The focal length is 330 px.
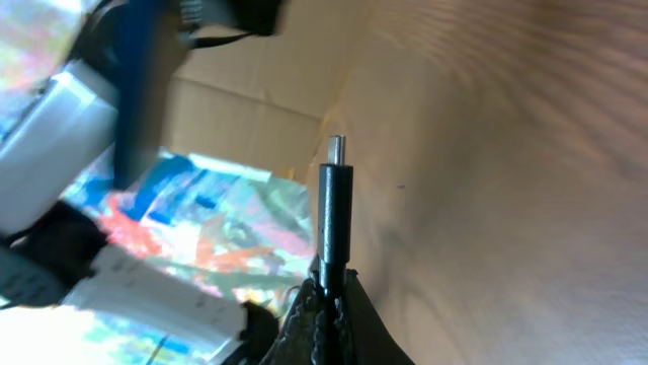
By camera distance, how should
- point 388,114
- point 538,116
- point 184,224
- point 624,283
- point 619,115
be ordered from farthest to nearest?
1. point 184,224
2. point 388,114
3. point 538,116
4. point 619,115
5. point 624,283

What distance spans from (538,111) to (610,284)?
5.36 inches

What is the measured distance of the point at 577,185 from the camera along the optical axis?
0.710ft

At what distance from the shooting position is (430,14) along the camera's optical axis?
467mm

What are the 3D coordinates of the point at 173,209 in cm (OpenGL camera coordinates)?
(-44.8, -8.6, -99.6)

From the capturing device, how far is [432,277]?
0.333m

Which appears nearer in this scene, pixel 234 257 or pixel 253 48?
pixel 253 48

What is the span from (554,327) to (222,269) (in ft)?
3.503

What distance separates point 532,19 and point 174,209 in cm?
97.7

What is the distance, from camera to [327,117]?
0.878m

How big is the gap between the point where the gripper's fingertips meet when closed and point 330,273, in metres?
0.017

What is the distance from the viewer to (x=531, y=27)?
286mm

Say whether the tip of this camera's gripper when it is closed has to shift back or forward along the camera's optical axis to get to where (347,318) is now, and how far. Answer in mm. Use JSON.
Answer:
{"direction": "back", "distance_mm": 25}

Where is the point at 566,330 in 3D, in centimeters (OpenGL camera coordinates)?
(15.2, -9.2, -20.2)

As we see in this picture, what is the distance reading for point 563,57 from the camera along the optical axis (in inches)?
9.79

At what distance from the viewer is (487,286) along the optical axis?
0.874 feet

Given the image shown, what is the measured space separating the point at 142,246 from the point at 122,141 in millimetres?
942

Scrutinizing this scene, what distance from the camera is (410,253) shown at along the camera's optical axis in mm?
379

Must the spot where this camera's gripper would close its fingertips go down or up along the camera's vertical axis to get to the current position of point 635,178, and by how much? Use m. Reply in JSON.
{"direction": "up", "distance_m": 0.036}

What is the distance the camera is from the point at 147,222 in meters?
1.011

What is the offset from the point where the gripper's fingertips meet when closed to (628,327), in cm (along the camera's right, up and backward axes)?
(16.5, -4.4, -8.0)

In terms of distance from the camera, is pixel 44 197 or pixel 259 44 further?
pixel 259 44

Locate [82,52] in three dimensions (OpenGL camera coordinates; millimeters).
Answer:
(-168, 91, -229)

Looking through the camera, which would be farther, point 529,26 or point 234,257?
point 234,257

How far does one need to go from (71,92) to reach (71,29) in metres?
0.691

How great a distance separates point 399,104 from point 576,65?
0.271m

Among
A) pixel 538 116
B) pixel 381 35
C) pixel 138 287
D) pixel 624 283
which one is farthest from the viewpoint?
pixel 381 35
